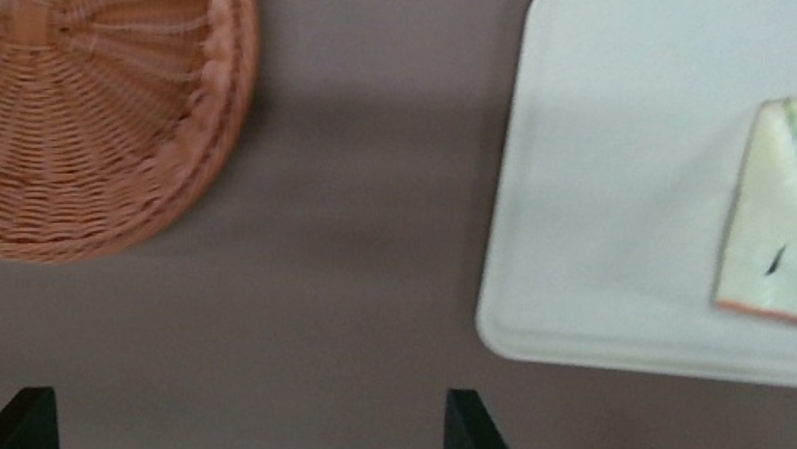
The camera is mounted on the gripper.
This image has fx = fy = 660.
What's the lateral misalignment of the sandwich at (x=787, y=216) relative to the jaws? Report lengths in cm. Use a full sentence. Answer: Lining my fingers up with the sandwich at (x=787, y=216) takes a sideways move of 32.8 cm to the right.
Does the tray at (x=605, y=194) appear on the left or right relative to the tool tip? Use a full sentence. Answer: Relative to the end effector, the tray at (x=605, y=194) falls on the right.
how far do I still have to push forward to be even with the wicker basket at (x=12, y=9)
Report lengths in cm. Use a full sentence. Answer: Only counting the approach direction, the wicker basket at (x=12, y=9) is forward of the fingertip plane by 28.0 cm.
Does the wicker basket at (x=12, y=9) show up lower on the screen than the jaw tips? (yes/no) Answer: No.
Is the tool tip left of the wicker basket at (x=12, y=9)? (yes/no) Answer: No
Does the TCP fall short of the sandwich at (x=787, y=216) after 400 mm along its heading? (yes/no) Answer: No
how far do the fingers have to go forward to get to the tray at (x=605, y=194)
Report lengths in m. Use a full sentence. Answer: The gripper's remaining advance to be level with the tray at (x=605, y=194) is 0.272 m.
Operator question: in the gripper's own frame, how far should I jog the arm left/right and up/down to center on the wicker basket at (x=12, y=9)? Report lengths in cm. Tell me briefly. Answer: It's 17.3 cm to the left and 12.1 cm up.
